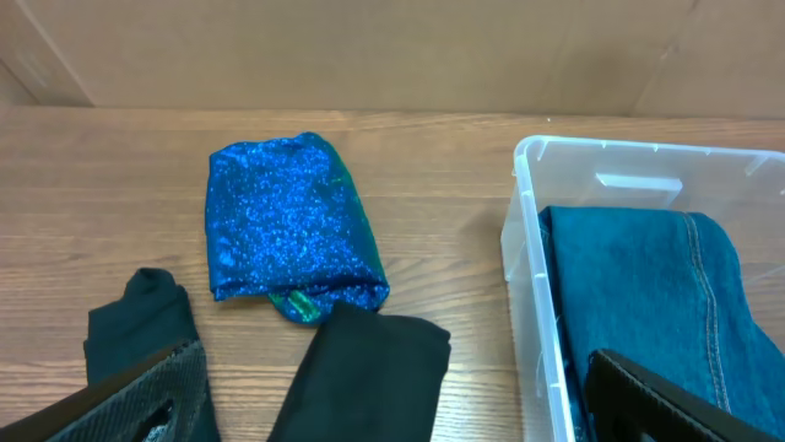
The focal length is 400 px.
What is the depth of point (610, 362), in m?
0.085
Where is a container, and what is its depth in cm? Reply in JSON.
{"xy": [724, 183], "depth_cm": 40.0}
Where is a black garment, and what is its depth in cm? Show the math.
Pixel: (363, 391)
Opposite edges: (298, 370), (437, 399)
Size in pixels = √((437 - 298)² + (399 - 370)²) = 142 px
True size ≈ 12.7 cm
Distance = focal length × true size / size in pixels = 400 × 12.7 / 142 = 35.8 cm
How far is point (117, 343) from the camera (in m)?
0.359
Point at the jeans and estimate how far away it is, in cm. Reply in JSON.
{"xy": [644, 274], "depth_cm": 36.6}
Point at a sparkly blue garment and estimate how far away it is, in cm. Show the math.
Pixel: (292, 253)
Opposite edges: (207, 243), (366, 220)
Size in pixels = √((366 - 207)² + (243 - 220)²) = 161 px
True size ≈ 16.5 cm
Distance = focal length × true size / size in pixels = 400 × 16.5 / 161 = 41.0 cm
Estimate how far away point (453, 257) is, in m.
0.465
